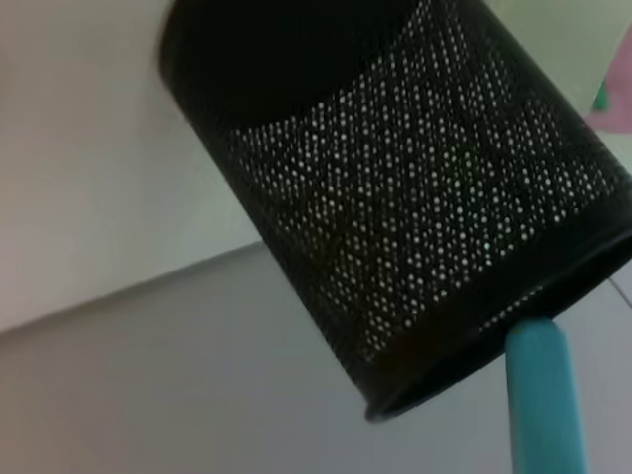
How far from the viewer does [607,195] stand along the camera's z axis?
0.517 feet

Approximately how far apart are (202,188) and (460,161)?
0.438 ft

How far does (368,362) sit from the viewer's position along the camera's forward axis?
163 mm

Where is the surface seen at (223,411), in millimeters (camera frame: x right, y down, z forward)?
(-33, 63, 294)

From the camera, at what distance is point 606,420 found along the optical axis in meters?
0.353

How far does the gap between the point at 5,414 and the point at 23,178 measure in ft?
0.308

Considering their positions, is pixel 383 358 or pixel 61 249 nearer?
pixel 383 358

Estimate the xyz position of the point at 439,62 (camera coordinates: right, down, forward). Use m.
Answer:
(0.027, -0.038, 0.173)

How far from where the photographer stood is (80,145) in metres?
0.220

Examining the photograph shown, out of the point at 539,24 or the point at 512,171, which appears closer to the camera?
the point at 512,171

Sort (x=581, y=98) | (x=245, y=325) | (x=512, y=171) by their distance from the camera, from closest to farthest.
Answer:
1. (x=512, y=171)
2. (x=581, y=98)
3. (x=245, y=325)

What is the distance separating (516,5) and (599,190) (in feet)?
0.387

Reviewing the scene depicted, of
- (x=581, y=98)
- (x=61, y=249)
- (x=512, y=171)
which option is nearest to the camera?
(x=512, y=171)

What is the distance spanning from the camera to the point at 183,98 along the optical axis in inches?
8.04

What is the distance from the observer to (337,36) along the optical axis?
0.582 ft

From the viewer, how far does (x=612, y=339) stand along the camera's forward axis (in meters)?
0.383

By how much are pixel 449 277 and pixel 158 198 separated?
0.450 feet

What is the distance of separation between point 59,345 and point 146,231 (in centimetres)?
5.3

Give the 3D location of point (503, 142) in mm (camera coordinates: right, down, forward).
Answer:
(39, -19, 162)

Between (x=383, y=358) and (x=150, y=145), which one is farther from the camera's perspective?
(x=150, y=145)

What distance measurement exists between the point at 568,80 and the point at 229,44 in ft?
0.325

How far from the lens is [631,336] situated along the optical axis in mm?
389

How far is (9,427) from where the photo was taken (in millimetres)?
270
